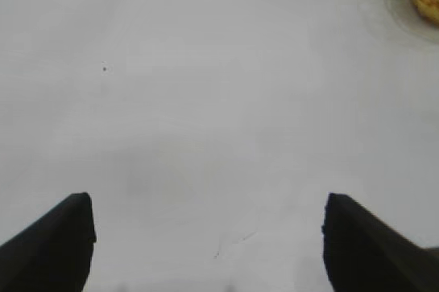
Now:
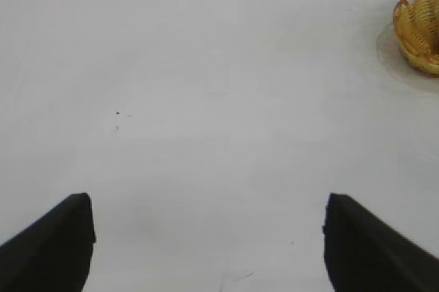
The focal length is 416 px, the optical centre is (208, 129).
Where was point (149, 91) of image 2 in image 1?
[140, 43]
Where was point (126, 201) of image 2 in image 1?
[119, 162]
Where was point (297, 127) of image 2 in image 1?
[297, 83]
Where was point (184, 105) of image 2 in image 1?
[178, 59]
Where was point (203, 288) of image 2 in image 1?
[199, 250]
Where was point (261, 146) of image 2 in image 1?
[259, 104]
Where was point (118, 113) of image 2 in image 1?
[107, 67]
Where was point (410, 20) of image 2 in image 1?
out of view
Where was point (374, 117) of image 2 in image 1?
[379, 72]
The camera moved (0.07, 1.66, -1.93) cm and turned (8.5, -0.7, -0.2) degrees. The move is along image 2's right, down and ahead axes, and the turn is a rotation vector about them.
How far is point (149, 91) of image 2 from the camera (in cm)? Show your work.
In image 1: (140, 43)
Lens distortion: small
With the camera's turn undone = (140, 43) rotated by (-8.5, 0.7, 0.2) degrees = (147, 106)
Shift in y = 106 − 91 = 15 px
Pixels from centre = 106 − 129 = -23 px
Depth = (focal length × move down − pixels from centre × move ahead) / shift = (416 × 1.66 − (-23) × (-1.93)) / 15 = (690.56 − 44.39) / 15 = 646.17 / 15 = 43.1 cm
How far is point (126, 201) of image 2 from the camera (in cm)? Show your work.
In image 1: (119, 162)
Lens distortion: small
With the camera's turn undone = (119, 162) rotated by (-8.5, 0.7, 0.2) degrees = (122, 225)
Shift in y = 225 − 201 = 24 px
Pixels from centre = 225 − 129 = 96 px
Depth = (focal length × move down − pixels from centre × move ahead) / shift = (416 × 1.66 − 96 × (-1.93)) / 24 = (690.56 − (-185.28)) / 24 = 875.84 / 24 = 36.5 cm
